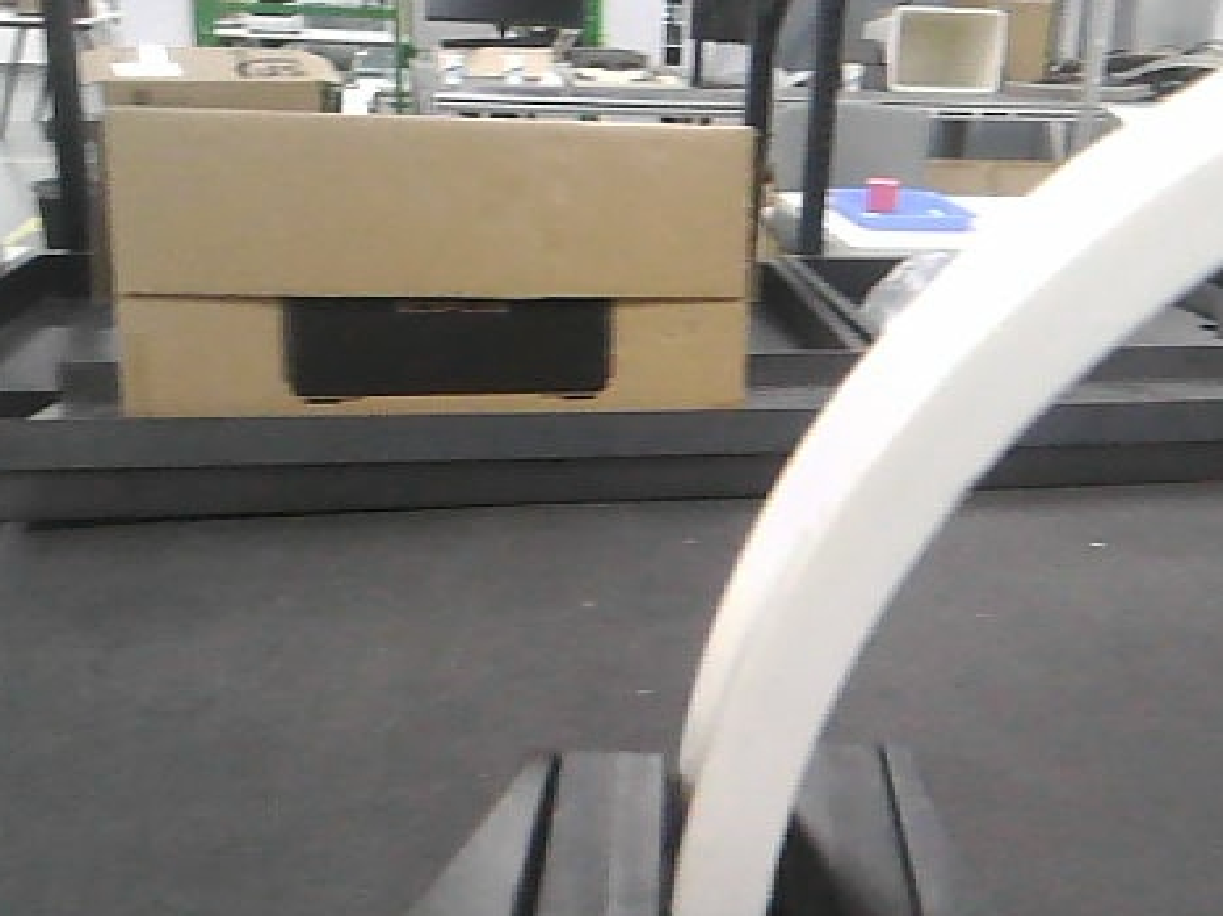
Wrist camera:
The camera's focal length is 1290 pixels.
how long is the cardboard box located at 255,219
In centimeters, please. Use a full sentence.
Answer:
The object referred to as the cardboard box located at 255,219 is roughly 44.6 cm long.
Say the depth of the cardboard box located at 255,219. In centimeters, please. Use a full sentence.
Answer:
Judging by eye, the cardboard box located at 255,219 is 90.5 cm from the camera.
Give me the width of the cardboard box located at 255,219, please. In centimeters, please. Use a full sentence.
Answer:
The width across the cardboard box located at 255,219 works out to 21.9 cm.
